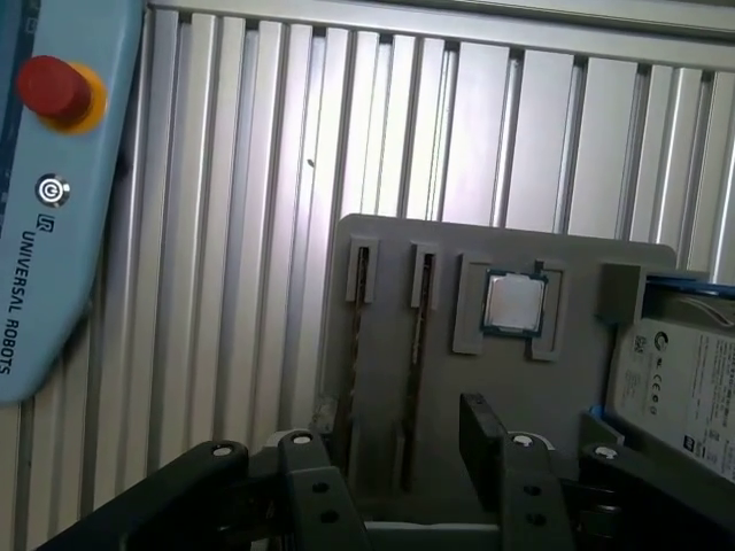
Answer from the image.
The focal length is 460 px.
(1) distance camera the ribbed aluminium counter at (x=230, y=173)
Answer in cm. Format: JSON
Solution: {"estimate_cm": 27.1}
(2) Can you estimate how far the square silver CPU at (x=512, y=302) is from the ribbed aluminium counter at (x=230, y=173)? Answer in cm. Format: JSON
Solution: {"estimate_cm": 18.3}
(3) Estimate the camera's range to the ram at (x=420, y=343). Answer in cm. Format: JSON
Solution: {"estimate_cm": 26.9}
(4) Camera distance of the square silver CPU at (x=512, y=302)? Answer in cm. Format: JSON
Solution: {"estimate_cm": 26.1}
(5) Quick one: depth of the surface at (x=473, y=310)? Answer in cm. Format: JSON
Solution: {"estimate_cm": 26.3}
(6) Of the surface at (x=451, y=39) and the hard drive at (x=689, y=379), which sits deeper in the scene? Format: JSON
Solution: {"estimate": "surface at (x=451, y=39)"}
